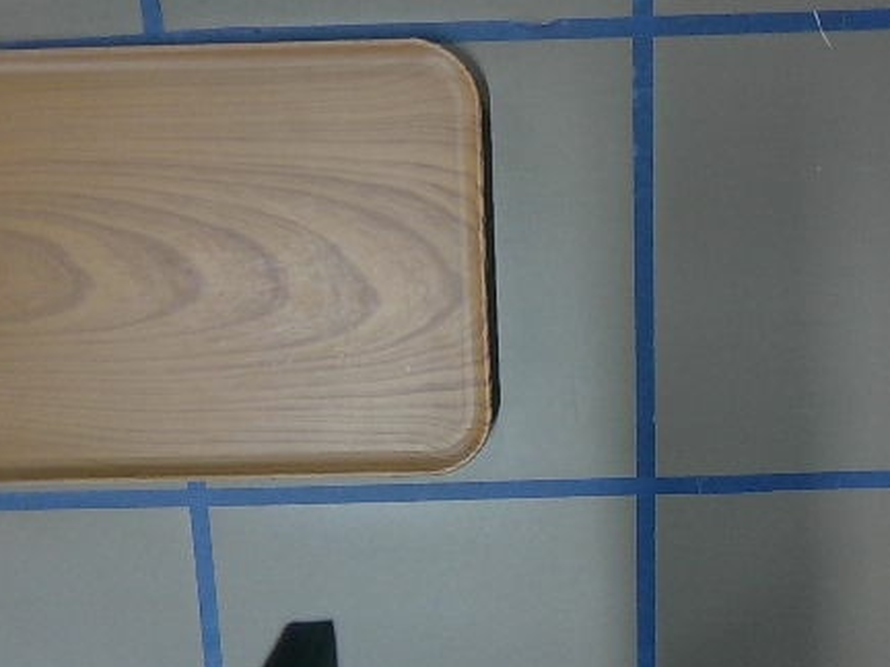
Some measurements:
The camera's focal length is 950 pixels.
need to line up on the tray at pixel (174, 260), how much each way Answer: Left 0.205 metres / up 0.042 metres.
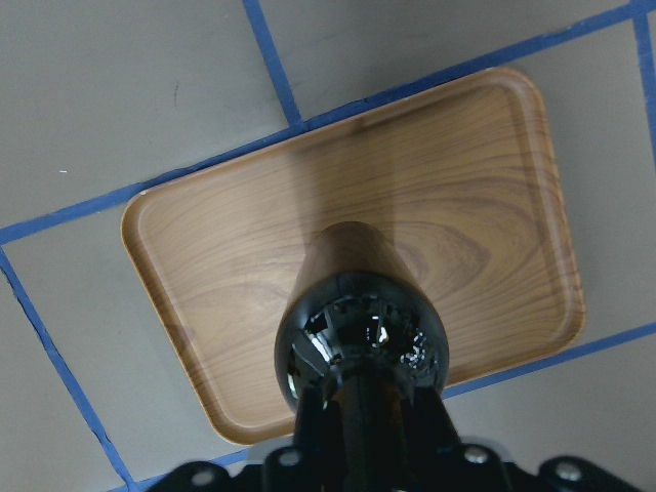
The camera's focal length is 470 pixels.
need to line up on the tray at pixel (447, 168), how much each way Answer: Right 0.071 metres / up 0.095 metres.
